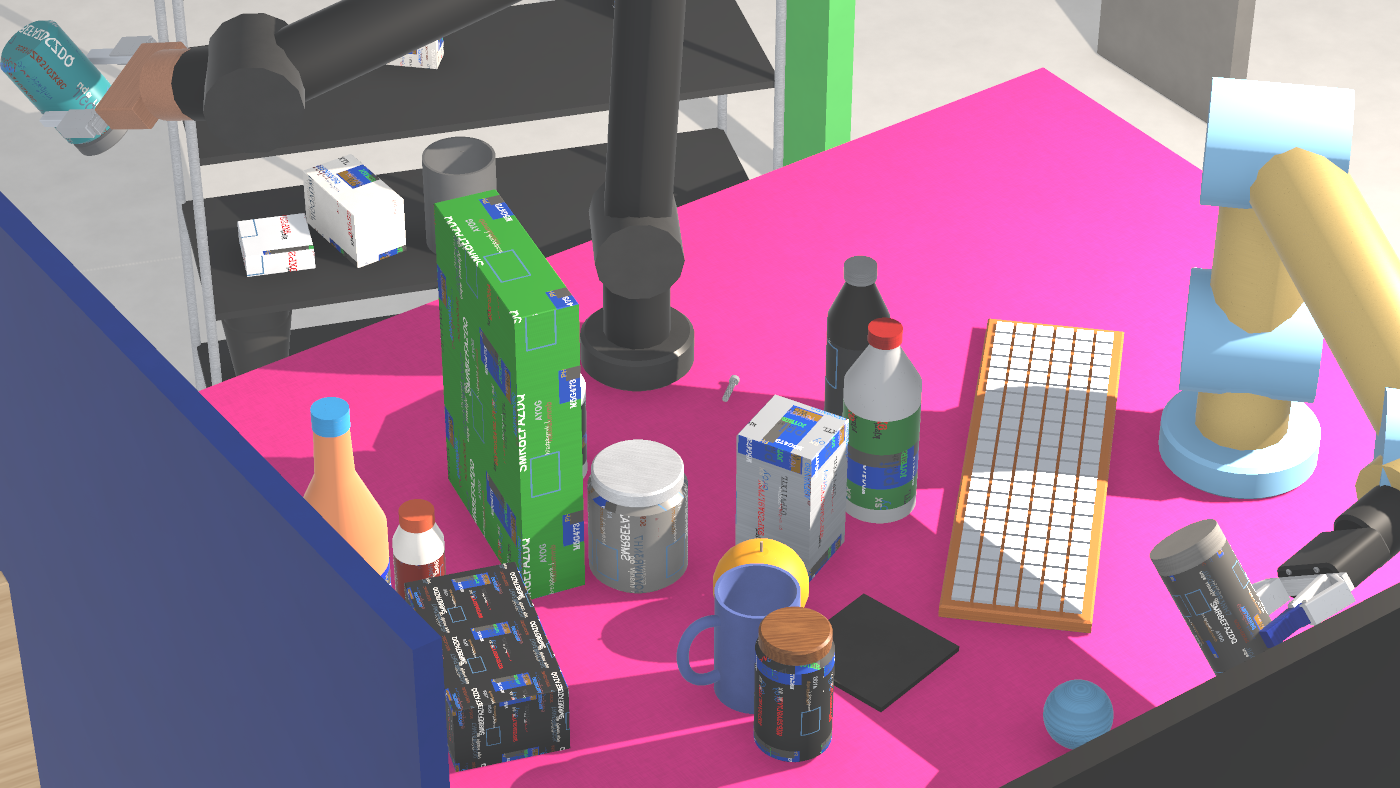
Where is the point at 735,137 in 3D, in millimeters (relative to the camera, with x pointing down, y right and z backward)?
(-370, 51, -4748)

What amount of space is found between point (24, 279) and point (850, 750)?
31.35 inches

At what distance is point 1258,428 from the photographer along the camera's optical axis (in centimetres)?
293.2

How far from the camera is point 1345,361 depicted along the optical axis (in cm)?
265.3

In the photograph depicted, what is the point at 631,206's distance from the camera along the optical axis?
9.760 feet

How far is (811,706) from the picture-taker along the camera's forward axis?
2.625 metres

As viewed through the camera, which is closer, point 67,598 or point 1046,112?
point 67,598

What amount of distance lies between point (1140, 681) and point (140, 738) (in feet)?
2.754

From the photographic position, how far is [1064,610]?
110.05 inches

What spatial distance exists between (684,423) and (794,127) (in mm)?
1573

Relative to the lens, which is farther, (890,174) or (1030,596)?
(890,174)

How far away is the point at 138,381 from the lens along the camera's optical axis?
2171 millimetres

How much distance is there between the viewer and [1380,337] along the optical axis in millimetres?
2627

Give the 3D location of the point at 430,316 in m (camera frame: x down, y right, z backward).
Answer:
(-0.075, -0.259, -3.170)

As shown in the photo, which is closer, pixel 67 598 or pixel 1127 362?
pixel 67 598

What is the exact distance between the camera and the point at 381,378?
3088 mm

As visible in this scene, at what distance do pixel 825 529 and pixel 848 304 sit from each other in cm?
21.5
